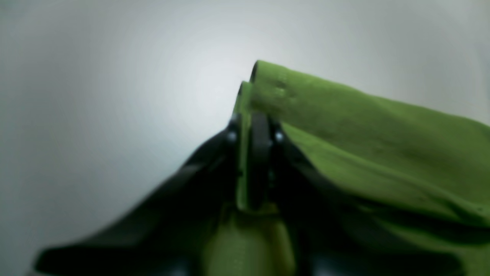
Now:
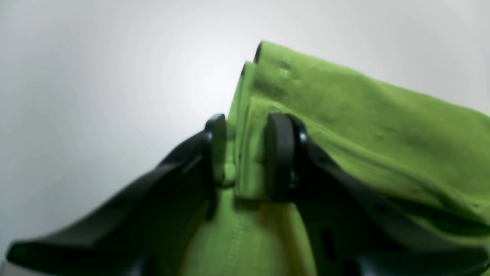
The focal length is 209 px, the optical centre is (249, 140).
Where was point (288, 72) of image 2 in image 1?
[284, 90]
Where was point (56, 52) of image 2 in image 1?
[56, 75]
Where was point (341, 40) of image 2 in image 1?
[337, 51]
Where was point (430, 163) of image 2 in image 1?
[430, 174]
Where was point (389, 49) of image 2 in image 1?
[385, 58]
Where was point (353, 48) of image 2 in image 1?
[349, 60]
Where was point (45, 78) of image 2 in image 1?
[46, 102]
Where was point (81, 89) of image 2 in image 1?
[81, 112]
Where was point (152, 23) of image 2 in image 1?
[150, 42]
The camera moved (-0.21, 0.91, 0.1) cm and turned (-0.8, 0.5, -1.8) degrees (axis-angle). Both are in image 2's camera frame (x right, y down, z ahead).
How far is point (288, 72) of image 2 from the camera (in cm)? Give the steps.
Same point in image 1: (284, 90)
Lens distortion: small
Without the rotation = (284, 90) rotated by (0.8, -0.5, 1.8) degrees = (284, 88)
Shift in y = 88 - 72 = 16 px
Pixels from centre = 88 - 140 = -52 px
Depth = (focal length * move down - pixels from centre * move ahead) / shift = (209 * 0.91 - (-52) * 0.1) / 16 = (190.19 - (-5.2)) / 16 = 195.39 / 16 = 12.2 cm
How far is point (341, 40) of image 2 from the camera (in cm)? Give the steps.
Same point in image 1: (337, 51)
Lens distortion: small
Without the rotation = (337, 51) rotated by (0.8, -0.5, 1.8) degrees = (338, 51)
Shift in y = 51 - 40 = 11 px
Pixels from centre = 51 - 140 = -89 px
Depth = (focal length * move down - pixels from centre * move ahead) / shift = (209 * 0.91 - (-89) * 0.1) / 11 = (190.19 - (-8.9)) / 11 = 199.09 / 11 = 18.1 cm
